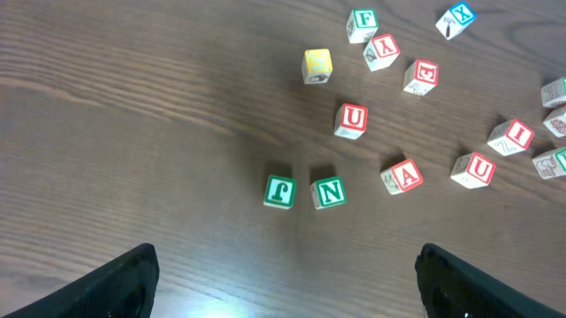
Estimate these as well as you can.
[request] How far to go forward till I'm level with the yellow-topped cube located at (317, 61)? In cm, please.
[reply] 29.2 cm.
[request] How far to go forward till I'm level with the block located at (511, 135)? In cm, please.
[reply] 25.3 cm.
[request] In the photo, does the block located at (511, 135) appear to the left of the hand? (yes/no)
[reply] No.
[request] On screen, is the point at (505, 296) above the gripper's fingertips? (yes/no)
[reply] No.
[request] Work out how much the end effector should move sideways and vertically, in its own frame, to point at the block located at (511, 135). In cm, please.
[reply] 27.6 cm right, then 5.4 cm down.
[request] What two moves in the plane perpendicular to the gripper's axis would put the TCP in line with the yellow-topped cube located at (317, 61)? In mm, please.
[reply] 39 mm right, then 26 mm up.
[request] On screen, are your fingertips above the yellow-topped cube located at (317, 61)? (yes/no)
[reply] No.
